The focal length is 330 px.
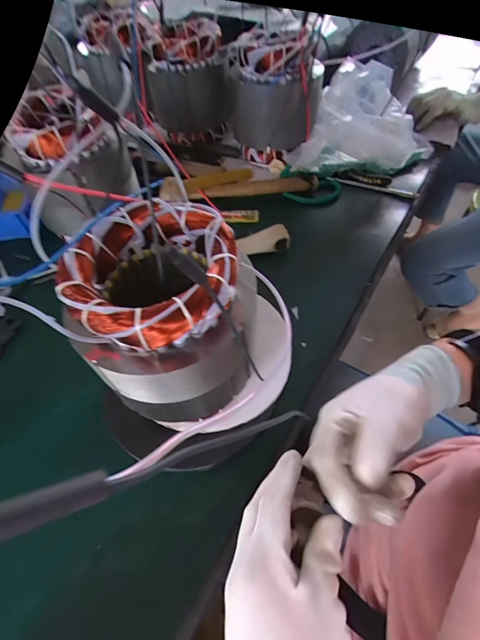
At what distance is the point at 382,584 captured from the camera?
35.7 cm

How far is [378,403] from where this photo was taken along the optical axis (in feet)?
0.809

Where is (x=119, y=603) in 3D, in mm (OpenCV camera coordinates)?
(-103, 241, 285)

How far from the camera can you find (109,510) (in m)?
0.320

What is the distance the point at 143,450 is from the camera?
0.337 m

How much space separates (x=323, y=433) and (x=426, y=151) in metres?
0.583

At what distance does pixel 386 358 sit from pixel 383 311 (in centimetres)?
19.0

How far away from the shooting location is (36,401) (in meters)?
0.392

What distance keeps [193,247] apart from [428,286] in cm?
94.2

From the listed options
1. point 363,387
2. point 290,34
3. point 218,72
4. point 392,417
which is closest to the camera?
point 392,417

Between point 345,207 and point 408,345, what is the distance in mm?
983

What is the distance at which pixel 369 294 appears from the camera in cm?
45.4

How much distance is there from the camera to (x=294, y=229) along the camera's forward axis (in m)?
0.605

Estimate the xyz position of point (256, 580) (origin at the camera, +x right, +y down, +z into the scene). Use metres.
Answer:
(0.010, 0.153, 0.197)

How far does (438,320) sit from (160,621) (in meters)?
1.282

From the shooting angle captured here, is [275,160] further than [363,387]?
Yes

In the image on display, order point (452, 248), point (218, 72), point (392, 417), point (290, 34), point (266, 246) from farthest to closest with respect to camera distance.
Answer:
point (452, 248), point (218, 72), point (290, 34), point (266, 246), point (392, 417)

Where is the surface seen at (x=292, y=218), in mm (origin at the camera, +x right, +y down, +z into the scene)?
(92, -177, 586)

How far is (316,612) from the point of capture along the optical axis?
0.192 metres

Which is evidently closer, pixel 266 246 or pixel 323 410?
pixel 323 410

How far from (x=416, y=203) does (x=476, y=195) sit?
654mm

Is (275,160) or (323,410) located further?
(275,160)

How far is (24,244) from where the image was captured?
53.7 cm
